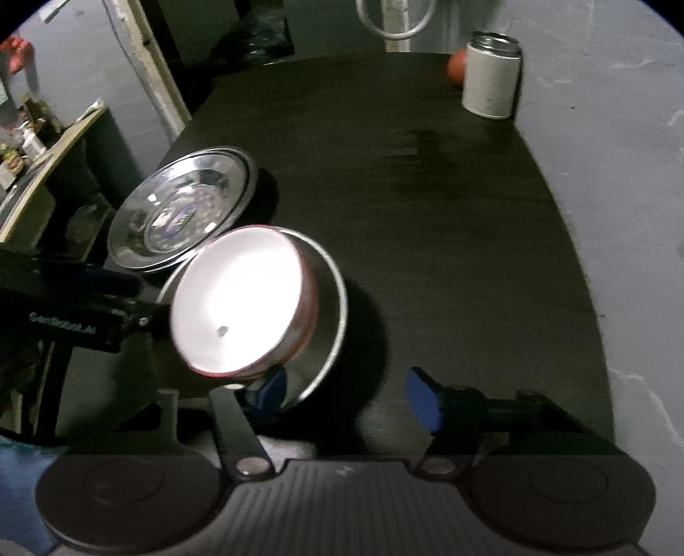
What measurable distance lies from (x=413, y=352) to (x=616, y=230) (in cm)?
17.6

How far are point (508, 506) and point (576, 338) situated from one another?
0.200 m

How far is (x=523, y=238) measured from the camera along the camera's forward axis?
0.231m

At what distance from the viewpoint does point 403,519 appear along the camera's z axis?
41mm

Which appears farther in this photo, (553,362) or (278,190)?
(278,190)

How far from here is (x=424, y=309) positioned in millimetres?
213

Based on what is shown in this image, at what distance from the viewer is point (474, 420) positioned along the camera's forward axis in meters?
0.077

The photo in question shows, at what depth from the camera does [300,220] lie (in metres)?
0.266

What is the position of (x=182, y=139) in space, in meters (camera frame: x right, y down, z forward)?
(-0.250, -0.238, 0.389)

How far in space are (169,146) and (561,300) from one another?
118.2 centimetres

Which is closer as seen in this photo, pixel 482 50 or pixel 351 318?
pixel 351 318

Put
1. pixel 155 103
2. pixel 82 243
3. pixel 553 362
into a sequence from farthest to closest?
pixel 82 243, pixel 155 103, pixel 553 362

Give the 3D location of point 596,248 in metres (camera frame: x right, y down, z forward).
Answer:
(0.196, -0.039, 0.192)

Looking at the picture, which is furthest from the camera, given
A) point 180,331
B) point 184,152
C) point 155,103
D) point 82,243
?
point 82,243

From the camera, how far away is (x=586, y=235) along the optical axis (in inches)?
8.08

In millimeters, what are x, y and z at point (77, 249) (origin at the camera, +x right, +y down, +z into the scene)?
(-1046, -187, 883)

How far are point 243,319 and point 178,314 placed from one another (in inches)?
1.66

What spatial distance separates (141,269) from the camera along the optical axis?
0.225 metres

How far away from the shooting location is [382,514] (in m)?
0.043

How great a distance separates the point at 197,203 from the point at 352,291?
0.189 meters

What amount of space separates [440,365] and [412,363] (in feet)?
0.060

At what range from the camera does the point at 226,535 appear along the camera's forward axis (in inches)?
1.40
